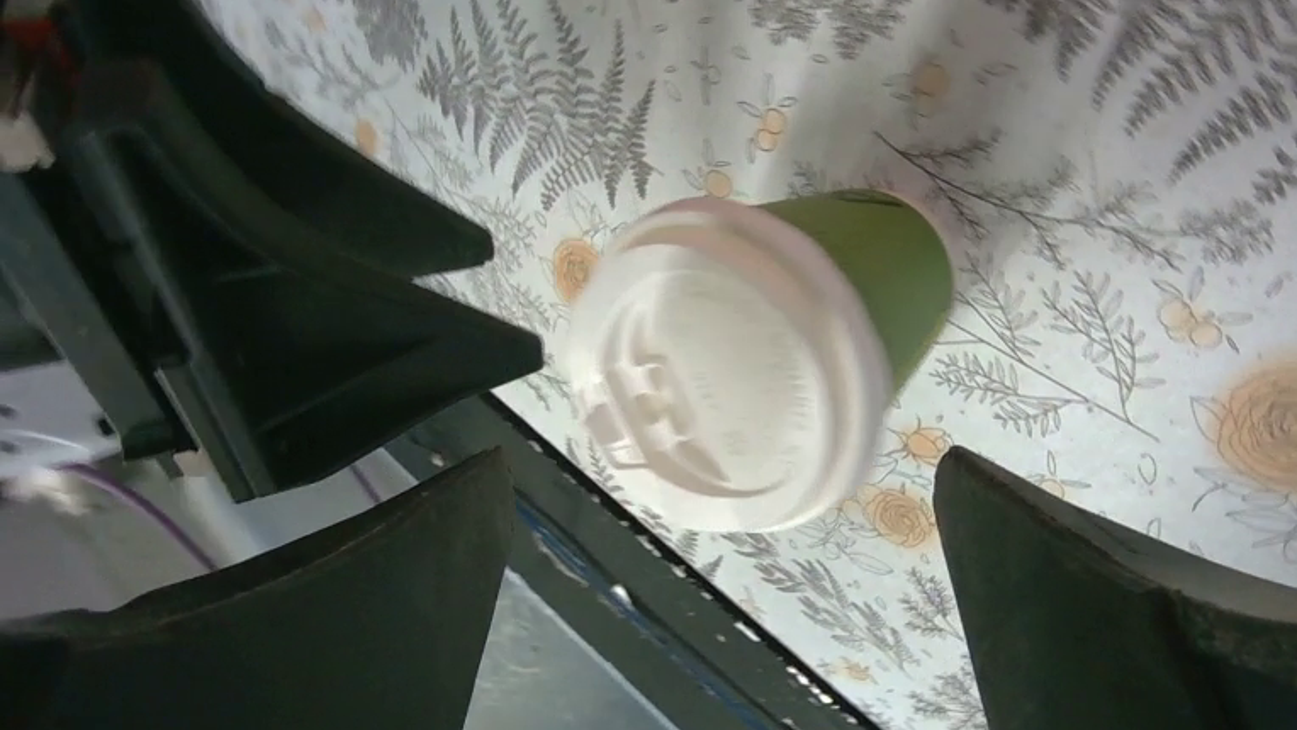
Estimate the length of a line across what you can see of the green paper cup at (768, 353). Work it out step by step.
Real size ~ 7.6 cm
Edges: (600, 265), (883, 413)
Apparent size = sqrt((883 - 600)**2 + (413 - 265)**2) = 319 px
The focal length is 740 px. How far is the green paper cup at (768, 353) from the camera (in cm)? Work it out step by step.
Depth = focal length * real size / apparent size = 740 * 7.6 / 319 = 17.6 cm
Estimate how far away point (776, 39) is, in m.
0.262
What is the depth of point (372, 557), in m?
0.092
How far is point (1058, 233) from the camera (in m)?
0.233
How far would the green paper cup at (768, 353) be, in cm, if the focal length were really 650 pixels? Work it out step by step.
Depth = focal length * real size / apparent size = 650 * 7.6 / 319 = 15.5 cm
